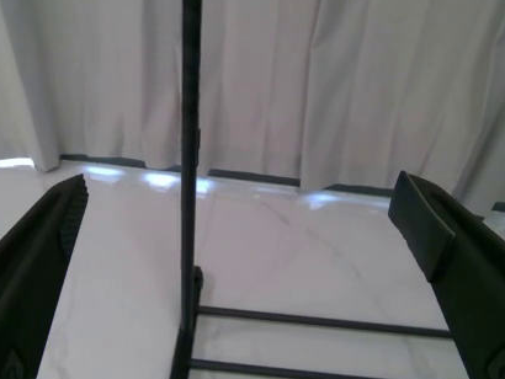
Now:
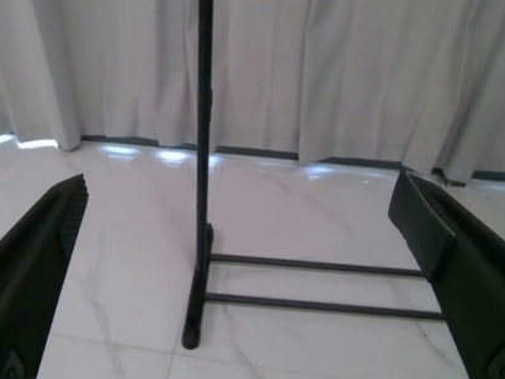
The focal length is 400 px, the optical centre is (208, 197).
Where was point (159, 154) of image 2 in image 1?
[146, 177]
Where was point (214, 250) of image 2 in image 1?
[203, 301]
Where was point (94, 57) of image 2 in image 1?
[74, 69]
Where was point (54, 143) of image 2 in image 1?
[30, 162]
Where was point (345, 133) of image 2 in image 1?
[352, 158]
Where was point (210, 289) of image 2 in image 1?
[196, 353]
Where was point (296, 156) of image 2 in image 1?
[297, 183]
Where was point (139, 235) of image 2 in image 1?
[118, 278]
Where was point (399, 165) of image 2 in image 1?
hidden
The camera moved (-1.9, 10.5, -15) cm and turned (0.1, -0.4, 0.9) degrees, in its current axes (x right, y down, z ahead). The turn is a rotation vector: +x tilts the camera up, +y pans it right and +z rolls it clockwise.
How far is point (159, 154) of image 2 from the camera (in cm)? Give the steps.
Same point in image 1: (146, 177)
Lens distortion: small
Without the rotation = (146, 177) rotated by (-0.1, 0.4, -0.9) degrees = (149, 179)
Disparity in y = 179 - 154 = 25 px
Pixels from centre = 179 - 197 = -18 px
Depth = (focal length · move down - pixels from centre · move ahead) / disparity = (400 · 10.5 - (-18) · (-15)) / 25 = (4200 - 270) / 25 = 3930 / 25 = 157.2 cm
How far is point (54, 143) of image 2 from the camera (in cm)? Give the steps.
Same point in image 1: (30, 162)
Lens distortion: small
Without the rotation = (30, 162) rotated by (-0.1, 0.4, -0.9) degrees = (33, 166)
Disparity in y = 166 - 143 = 23 px
Pixels from centre = 166 - 197 = -31 px
Depth = (focal length · move down - pixels from centre · move ahead) / disparity = (400 · 10.5 - (-31) · (-15)) / 23 = (4200 - 465) / 23 = 3735 / 23 = 162.4 cm
